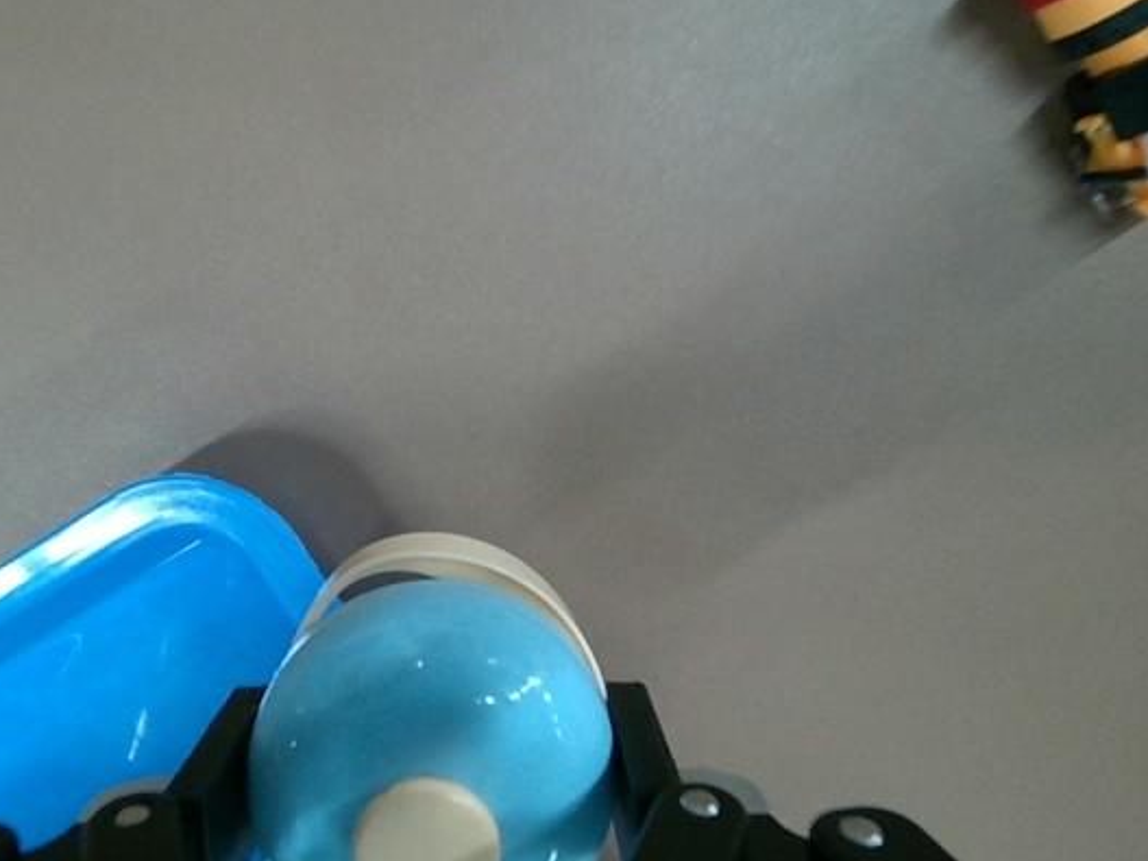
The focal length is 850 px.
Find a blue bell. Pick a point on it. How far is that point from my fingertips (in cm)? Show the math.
Where the fingertips would meet: pixel (437, 720), depth ≈ 16.4 cm
Blue bell: pixel (430, 768), depth ≈ 11.3 cm
Ahead = object depth - fingertip depth = 11.3 - 16.4 = -5.1 cm
Right of the fingertips ≈ 0.2 cm
Down from the fingertips ≈ -1.2 cm
Distance = sqrt(ahead^2 + right^2 + down^2) = sqrt((-5.1)^2 + 0.2^2 + (-1.2)^2) = 5.2 cm
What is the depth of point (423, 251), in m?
0.240
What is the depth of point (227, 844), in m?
0.126
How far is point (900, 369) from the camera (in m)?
0.240
